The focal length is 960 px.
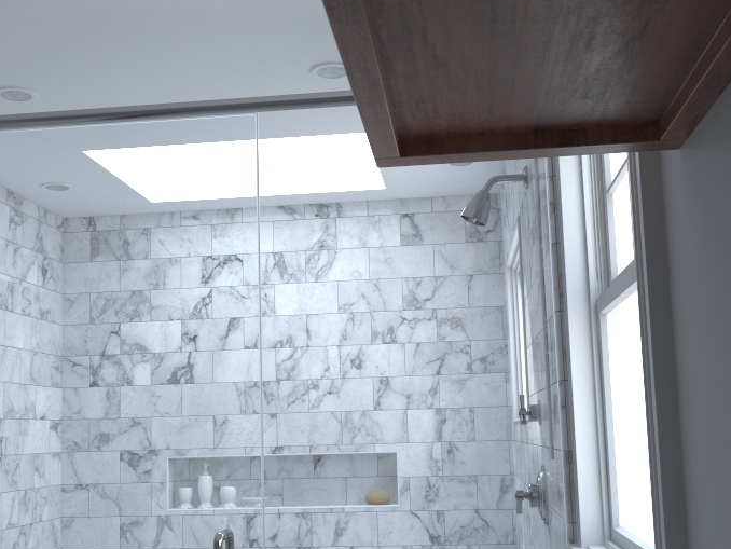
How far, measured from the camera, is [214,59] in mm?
2979

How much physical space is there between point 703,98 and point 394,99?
31 cm

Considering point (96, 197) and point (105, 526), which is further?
point (96, 197)

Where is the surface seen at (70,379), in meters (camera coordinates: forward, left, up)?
(6.74, 2.10, -0.74)

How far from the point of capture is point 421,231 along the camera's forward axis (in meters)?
7.54

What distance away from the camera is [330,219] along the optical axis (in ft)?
24.7

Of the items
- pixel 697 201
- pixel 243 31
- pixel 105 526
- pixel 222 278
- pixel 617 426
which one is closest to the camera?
pixel 697 201

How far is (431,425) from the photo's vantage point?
261 inches

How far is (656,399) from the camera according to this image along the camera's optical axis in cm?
120

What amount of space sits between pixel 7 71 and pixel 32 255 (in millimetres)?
4263

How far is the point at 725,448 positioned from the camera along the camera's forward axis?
99 centimetres

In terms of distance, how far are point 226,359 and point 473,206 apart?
2065mm

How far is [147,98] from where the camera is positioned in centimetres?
329

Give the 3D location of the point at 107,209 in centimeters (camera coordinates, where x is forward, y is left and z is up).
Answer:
(743, 201, 50)

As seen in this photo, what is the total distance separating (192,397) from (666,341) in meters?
5.67

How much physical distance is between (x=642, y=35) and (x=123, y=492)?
19.4 feet

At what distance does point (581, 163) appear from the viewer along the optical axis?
2.19m

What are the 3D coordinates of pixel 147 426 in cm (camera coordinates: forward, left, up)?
(648, 150, -104)

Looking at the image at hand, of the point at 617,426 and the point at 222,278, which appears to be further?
the point at 222,278

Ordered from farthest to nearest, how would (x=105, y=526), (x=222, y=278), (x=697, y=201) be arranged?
(x=222, y=278) → (x=105, y=526) → (x=697, y=201)

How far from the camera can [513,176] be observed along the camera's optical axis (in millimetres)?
6389

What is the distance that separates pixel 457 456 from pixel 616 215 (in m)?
3.03

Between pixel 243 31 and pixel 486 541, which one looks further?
pixel 486 541
